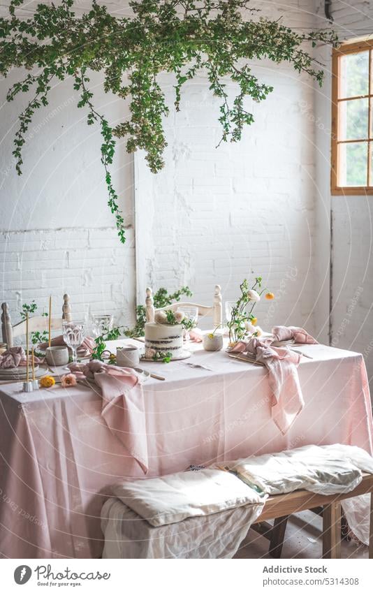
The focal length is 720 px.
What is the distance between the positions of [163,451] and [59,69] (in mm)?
1782

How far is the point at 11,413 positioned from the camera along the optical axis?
7.90 ft

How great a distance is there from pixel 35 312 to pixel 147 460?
187cm

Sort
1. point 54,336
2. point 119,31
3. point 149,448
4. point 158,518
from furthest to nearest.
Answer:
point 54,336 > point 119,31 > point 149,448 > point 158,518

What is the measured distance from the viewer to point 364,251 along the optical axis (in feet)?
15.9

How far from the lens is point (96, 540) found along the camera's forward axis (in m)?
2.48

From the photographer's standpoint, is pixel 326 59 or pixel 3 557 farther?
pixel 326 59

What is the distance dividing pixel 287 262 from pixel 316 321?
515mm

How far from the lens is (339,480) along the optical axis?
2572mm

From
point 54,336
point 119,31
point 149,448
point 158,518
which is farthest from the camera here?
point 54,336

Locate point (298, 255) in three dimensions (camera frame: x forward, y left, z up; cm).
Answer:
(525, -82, 30)

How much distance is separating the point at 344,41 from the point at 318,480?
329 cm

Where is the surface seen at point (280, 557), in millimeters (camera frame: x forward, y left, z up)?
(2861, -374, -1039)

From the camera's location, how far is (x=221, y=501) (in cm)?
234

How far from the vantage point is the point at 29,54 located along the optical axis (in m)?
3.25

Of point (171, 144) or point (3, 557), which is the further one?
point (171, 144)

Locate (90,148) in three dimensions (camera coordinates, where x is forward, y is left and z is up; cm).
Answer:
(436, 58, 90)

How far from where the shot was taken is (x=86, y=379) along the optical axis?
2.62 m

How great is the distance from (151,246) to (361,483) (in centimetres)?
240

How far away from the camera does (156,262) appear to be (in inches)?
184

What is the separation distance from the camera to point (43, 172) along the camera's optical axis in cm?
423

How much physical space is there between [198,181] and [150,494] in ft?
9.19

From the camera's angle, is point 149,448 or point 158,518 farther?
point 149,448
